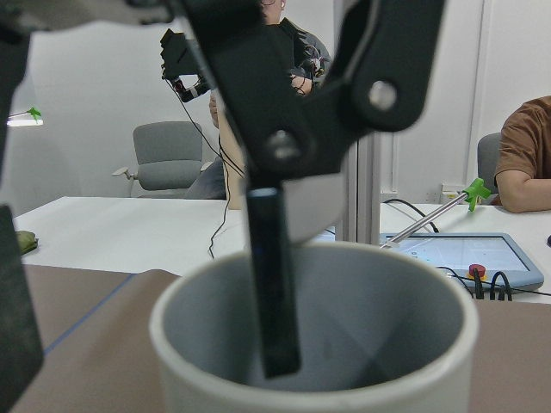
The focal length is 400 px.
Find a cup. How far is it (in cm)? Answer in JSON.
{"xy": [389, 327], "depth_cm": 13.5}
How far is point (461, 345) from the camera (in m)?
0.091
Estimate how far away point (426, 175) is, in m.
2.409
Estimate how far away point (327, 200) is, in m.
0.106
